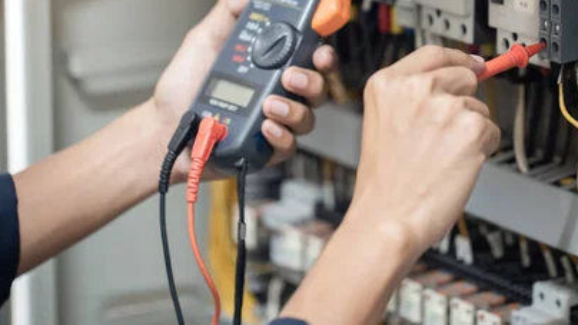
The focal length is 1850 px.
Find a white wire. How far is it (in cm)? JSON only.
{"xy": [520, 132], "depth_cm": 149.7}
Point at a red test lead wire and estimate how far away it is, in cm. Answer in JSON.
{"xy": [511, 60], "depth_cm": 133.4}
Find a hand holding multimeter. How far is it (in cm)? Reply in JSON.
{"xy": [282, 23], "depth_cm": 142.3}
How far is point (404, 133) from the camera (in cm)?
125.7
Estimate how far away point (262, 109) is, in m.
1.396
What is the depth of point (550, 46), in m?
1.370
